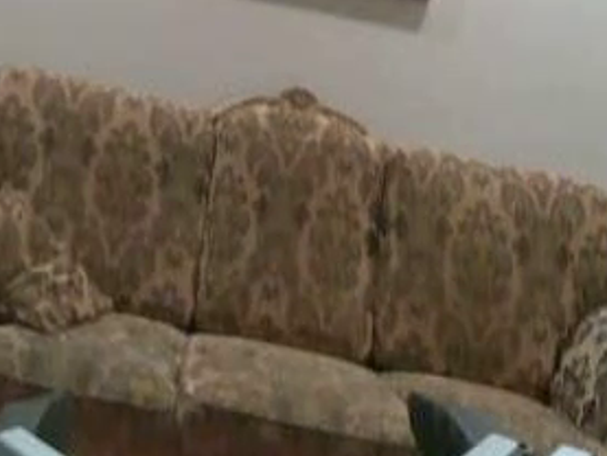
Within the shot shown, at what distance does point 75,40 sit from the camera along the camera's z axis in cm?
233.7

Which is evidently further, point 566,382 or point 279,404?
point 566,382

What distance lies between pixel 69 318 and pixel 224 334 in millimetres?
509

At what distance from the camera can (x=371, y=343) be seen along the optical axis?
2142 millimetres

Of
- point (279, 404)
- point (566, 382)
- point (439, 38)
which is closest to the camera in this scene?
point (279, 404)

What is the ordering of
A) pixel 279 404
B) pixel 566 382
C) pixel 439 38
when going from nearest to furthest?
pixel 279 404, pixel 566 382, pixel 439 38

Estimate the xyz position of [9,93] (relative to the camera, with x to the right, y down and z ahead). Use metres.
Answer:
(-0.889, -0.306, 2.032)

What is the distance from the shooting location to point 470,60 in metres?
2.51

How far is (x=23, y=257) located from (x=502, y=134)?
5.377 ft

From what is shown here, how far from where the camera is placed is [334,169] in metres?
2.18

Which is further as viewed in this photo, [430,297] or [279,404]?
[430,297]

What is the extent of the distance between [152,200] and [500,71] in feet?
4.11

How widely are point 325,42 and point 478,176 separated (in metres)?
0.61

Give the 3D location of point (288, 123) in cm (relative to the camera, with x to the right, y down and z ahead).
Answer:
(-5.6, -24.5, 219.4)

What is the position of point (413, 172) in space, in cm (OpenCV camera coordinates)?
(32.0, -13.2, 221.0)

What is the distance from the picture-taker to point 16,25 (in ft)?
7.57

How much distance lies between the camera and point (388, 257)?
2.18 metres

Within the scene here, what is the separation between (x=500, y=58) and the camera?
252.3 cm

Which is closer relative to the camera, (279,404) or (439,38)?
(279,404)

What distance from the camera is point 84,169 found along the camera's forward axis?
6.731 feet

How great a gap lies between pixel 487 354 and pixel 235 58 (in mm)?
1069

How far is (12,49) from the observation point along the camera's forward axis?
231.1 cm

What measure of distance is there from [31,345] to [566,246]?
1.55m
